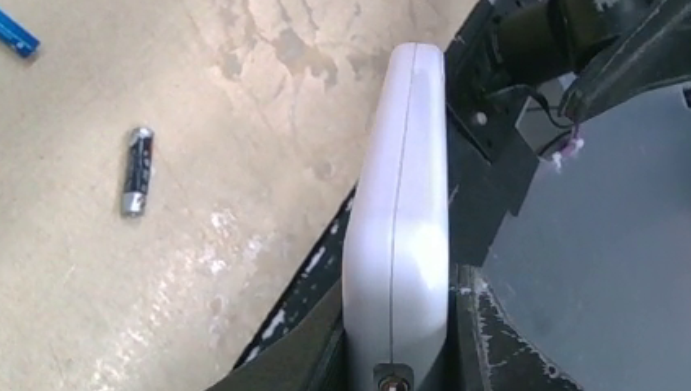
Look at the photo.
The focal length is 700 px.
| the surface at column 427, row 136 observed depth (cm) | 13.7 |
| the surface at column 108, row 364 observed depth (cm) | 33.5 |
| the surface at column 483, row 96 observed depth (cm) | 53.0 |
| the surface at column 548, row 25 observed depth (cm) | 48.9 |
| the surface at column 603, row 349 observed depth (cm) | 57.7 |
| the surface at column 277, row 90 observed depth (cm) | 42.2 |
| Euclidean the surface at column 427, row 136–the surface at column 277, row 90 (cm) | 29.5 |
